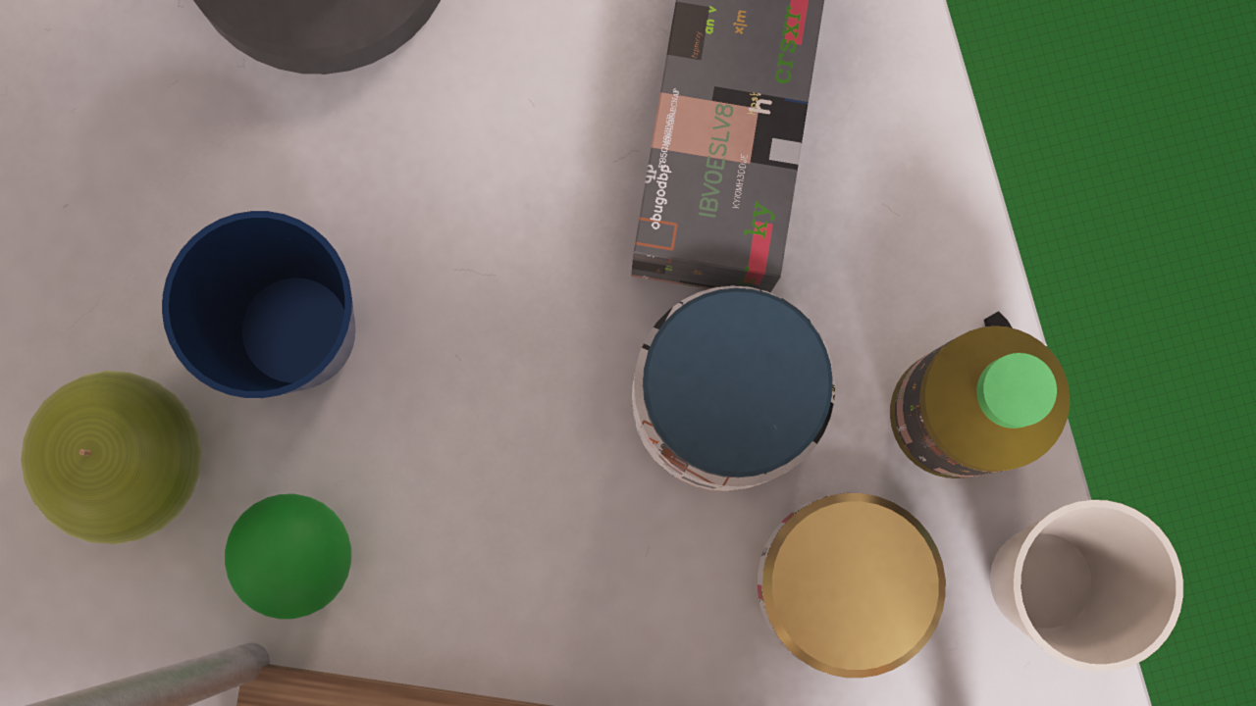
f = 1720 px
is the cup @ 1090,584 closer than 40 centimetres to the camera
no
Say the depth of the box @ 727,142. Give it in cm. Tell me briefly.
Around 77.6 centimetres.
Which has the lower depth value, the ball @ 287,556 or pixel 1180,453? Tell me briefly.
The nearer one is the ball @ 287,556.
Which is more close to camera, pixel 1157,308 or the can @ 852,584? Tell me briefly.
The closer one is the can @ 852,584.
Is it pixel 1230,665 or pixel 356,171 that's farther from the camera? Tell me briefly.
Probably pixel 1230,665.
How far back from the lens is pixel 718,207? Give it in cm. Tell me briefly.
Depth: 77.3 centimetres.
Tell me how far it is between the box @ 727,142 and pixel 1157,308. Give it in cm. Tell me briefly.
I'd say 79.5 centimetres.
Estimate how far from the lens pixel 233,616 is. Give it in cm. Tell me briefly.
Close to 82.0 centimetres.
